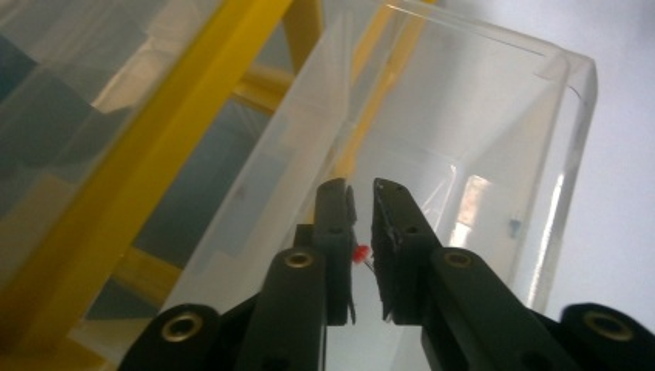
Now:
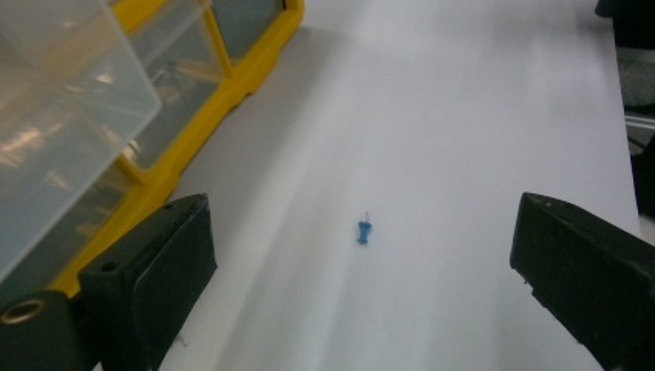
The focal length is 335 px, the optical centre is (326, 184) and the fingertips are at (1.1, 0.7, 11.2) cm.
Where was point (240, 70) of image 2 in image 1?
[395, 48]
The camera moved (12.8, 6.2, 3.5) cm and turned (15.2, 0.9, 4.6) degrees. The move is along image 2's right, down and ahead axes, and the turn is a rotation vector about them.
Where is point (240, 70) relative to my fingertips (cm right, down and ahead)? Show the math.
Same point in image 1: (395, 48)
Lens distortion: small
Without the rotation = (395, 48) rotated by (-15.2, -0.9, -4.6) degrees = (378, 139)
Parallax in x = 378 − 240 = 138 px
Pixels from centre = 378 − 326 = 52 px
Depth = (focal length × move right − pixels from centre × move ahead) / parallax = (335 × 12.8 − 52 × 3.5) / 138 = (4288 − 182) / 138 = 4106 / 138 = 29.8 cm
Right of the camera = (x − centre x) × depth / focal length = (240 − 326) × 29.8 / 335 = -7.7 cm
Down from the camera = (y − centre y) × depth / focal length = (70 − 184) × 29.8 / 335 = -10.1 cm
Offset = (right, down, depth) − fingertips = (-7.7, -10.1, 29.8) − (1.1, 0.7, 11.2) = (-8.8, -10.8, 18.6) cm
Would the fingertips close on that exact spot? no
